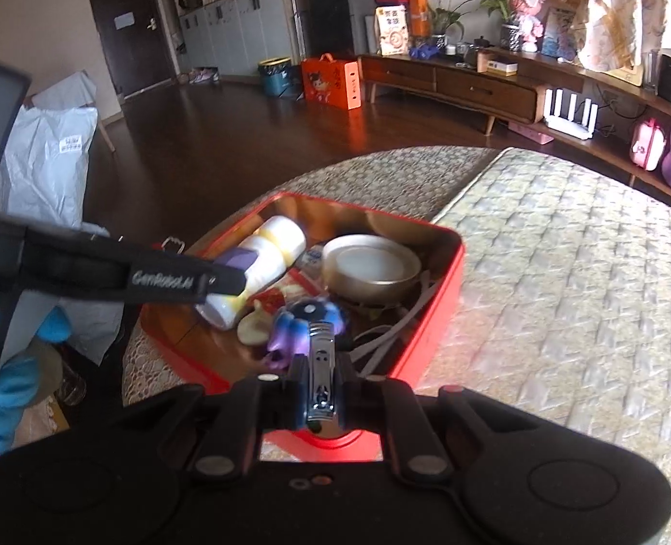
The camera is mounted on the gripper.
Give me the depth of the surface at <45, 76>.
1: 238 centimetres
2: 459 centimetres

1

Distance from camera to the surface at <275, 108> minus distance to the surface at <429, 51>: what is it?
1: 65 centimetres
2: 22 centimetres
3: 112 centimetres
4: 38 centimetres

1

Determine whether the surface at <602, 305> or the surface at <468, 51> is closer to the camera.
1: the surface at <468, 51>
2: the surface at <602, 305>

2

